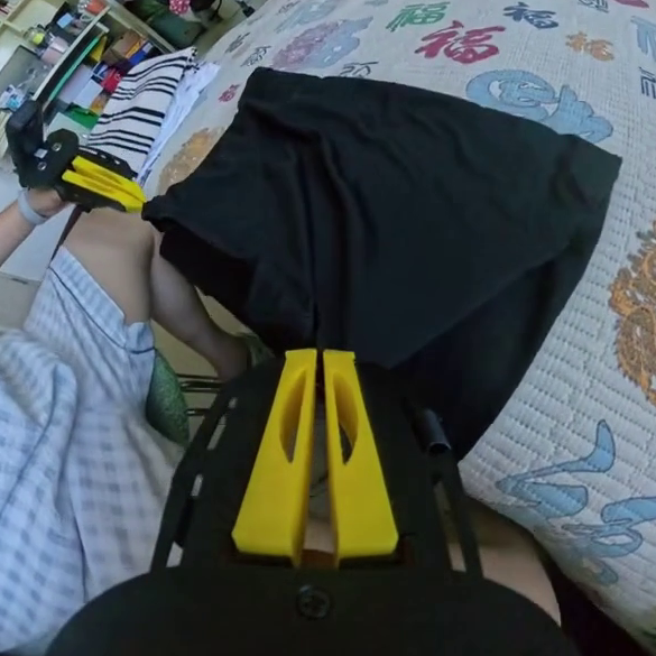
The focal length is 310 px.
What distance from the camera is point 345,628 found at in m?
0.036

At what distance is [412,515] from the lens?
0.060 meters

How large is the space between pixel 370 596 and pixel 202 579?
30mm

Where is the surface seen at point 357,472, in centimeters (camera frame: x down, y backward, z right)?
(3.5, -7.0, 0.7)

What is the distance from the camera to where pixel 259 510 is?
2.36 inches

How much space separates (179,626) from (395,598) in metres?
0.038

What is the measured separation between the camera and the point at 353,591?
0.042 m

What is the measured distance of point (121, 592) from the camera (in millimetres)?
36

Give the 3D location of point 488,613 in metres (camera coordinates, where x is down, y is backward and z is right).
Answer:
(0.050, -0.037, 0.030)

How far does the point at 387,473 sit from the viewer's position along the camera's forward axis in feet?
0.229

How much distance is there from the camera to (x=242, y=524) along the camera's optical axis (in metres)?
0.057

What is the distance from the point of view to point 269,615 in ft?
0.122

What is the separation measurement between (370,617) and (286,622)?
0.014m

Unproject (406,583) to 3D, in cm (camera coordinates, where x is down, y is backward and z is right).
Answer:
(4.4, -4.3, 1.5)

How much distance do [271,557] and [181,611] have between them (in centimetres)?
2.2

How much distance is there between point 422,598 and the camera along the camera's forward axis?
0.040 meters

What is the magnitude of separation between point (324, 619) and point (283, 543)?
0.019 m
